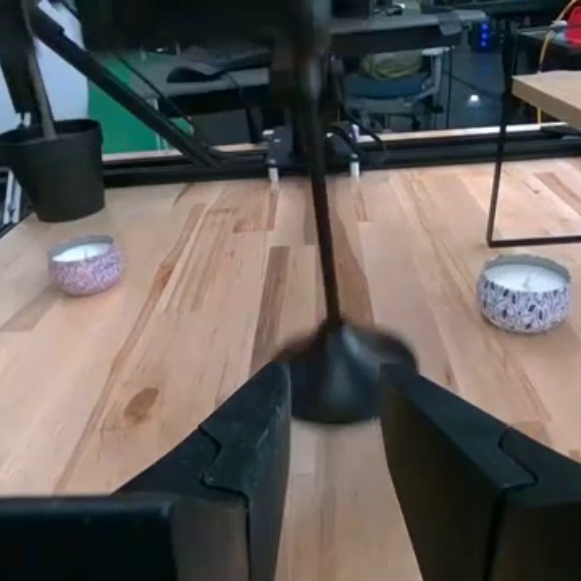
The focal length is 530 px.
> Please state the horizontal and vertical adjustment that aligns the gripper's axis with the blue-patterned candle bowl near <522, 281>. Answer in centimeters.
Move 14.8 cm to the right and 6.6 cm down.
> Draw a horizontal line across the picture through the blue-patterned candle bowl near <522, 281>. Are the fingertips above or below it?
In the picture, the fingertips are below the blue-patterned candle bowl near <522, 281>.
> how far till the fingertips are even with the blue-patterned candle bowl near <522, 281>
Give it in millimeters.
The blue-patterned candle bowl near <522, 281>: 250 mm.
